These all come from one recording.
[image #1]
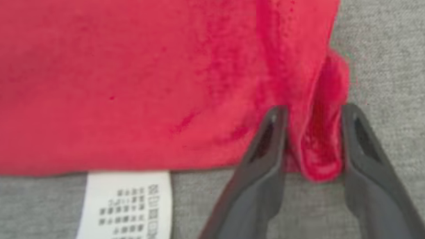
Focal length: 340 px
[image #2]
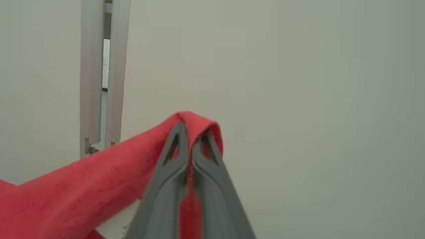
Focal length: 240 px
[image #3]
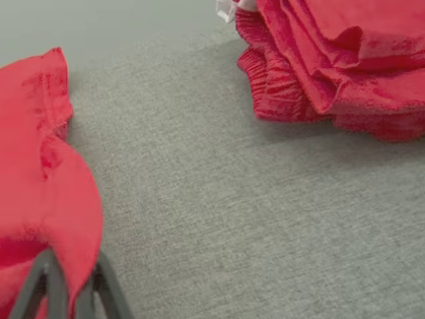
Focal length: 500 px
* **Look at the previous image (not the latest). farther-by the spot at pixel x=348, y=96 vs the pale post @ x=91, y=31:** 0.091 m.
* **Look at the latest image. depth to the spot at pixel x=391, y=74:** 0.227 m.
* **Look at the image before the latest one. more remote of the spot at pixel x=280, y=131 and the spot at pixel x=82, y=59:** The spot at pixel x=280, y=131.
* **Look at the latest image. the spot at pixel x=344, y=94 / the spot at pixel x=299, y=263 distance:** 0.065 m.
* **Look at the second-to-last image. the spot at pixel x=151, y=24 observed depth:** 0.426 m.
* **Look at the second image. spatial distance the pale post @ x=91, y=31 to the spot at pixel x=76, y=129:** 0.195 m.
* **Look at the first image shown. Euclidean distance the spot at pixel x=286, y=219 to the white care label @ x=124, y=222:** 0.046 m.
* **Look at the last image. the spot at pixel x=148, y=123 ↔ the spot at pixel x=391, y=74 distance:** 0.115 m.
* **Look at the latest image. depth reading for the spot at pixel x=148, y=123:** 0.282 m.
